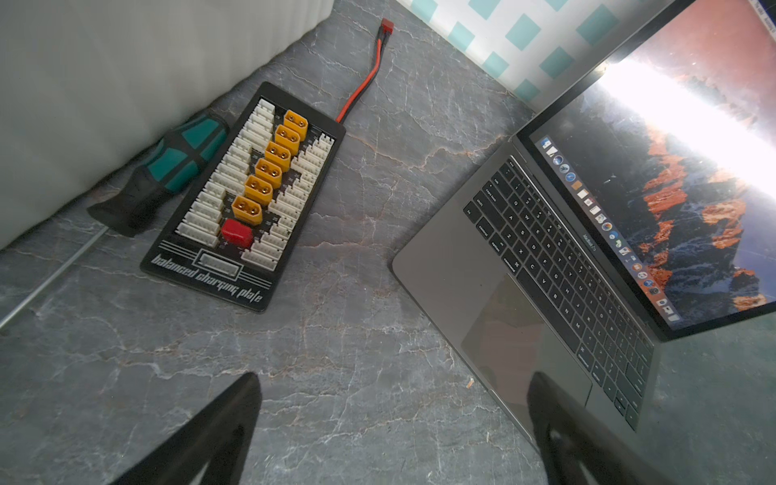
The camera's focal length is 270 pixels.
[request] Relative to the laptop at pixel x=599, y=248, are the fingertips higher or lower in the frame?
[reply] Lower.
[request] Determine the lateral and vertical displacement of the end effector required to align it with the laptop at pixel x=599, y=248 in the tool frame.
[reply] 24.3 cm right; 6.7 cm down.
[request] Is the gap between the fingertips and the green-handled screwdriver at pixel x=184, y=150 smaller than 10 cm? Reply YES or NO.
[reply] NO.
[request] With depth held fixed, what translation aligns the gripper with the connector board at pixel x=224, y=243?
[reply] 9.9 cm left; 1.1 cm up.
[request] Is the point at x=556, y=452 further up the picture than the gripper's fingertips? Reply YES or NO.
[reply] NO.
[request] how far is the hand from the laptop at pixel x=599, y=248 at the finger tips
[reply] 33.0 cm.
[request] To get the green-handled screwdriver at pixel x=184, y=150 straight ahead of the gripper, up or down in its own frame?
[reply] Up.
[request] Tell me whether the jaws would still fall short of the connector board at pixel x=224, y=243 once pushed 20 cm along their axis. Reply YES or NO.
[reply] NO.
